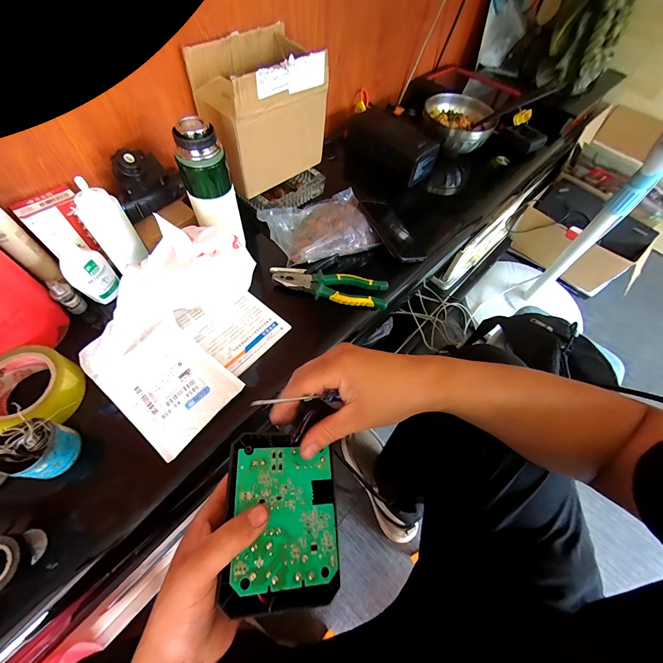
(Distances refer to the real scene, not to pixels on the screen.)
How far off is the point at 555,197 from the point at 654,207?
251mm

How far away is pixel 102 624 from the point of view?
50.9cm

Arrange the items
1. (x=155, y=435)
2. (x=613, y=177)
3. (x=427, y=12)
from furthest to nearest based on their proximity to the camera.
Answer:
(x=613, y=177) > (x=427, y=12) > (x=155, y=435)

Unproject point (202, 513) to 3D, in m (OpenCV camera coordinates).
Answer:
(-0.113, 0.160, 0.269)

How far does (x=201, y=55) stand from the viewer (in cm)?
44.8

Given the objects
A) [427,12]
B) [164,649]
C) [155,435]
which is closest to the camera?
[164,649]

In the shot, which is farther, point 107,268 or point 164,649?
point 107,268

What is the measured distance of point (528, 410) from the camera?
284 millimetres

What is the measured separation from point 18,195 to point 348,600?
89.3 centimetres

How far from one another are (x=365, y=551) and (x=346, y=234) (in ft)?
2.197

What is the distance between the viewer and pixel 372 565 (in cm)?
66.4

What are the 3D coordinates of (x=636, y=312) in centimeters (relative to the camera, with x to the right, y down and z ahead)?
(102.1, -6.3, 102.7)

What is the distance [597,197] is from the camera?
979 millimetres

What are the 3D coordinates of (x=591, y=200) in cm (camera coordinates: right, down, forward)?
(83.0, -41.9, 98.0)

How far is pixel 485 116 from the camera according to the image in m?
0.756

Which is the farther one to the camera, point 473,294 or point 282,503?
point 473,294

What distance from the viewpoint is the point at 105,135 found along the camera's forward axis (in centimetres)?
44.0

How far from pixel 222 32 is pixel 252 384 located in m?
0.561

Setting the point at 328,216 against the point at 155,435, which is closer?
the point at 155,435

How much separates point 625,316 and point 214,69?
1335mm

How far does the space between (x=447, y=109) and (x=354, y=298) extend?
62.9cm

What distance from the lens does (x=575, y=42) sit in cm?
82.8

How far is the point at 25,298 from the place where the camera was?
1.286 feet
